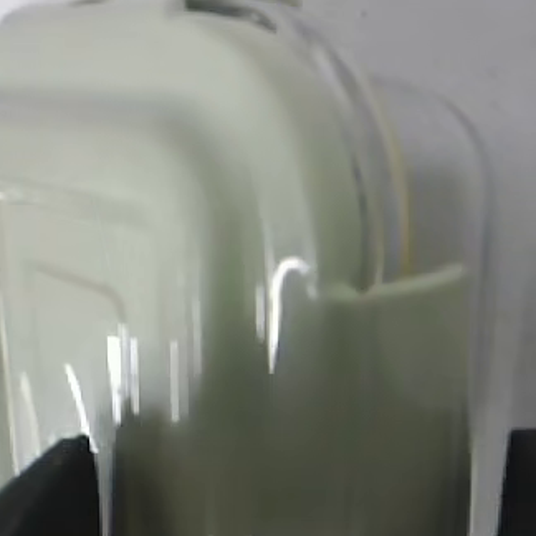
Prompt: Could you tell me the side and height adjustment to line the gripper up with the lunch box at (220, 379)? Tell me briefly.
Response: Go 9 millimeters to the left and 26 millimeters up.

